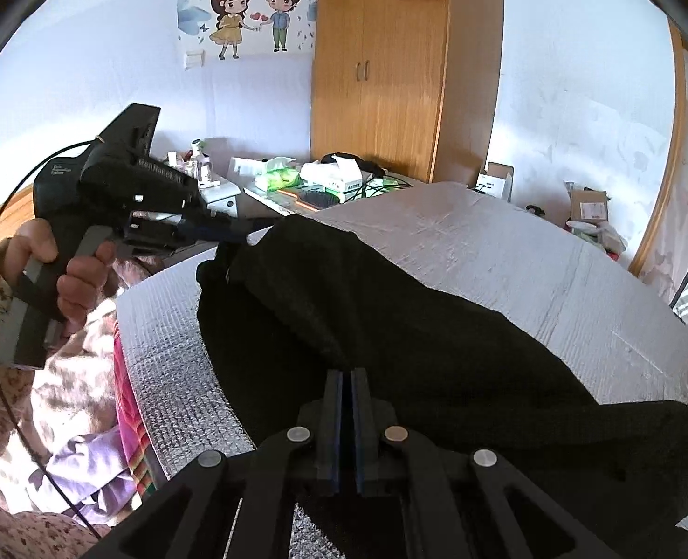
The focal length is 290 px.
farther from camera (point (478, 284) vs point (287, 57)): point (287, 57)
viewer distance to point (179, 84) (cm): 94.1
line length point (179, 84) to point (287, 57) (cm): 58.4
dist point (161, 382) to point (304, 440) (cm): 17.5
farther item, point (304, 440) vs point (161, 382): point (161, 382)
